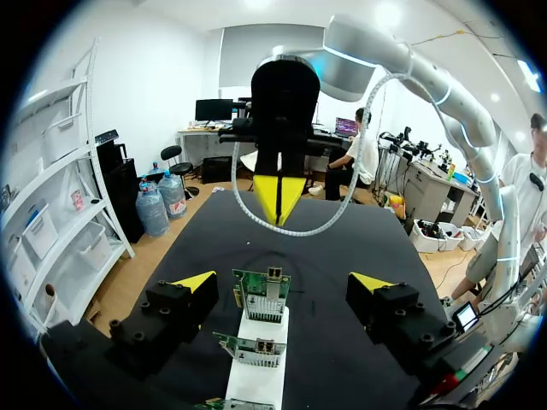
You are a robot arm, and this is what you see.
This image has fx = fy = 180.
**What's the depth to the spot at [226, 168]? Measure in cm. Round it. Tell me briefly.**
Estimated at 254 cm.

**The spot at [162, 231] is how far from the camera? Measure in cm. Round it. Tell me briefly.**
Roughly 140 cm.

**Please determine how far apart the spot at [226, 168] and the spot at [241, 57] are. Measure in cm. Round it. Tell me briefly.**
About 196 cm.

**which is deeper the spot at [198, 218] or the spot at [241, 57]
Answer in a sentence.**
The spot at [241, 57] is further away.

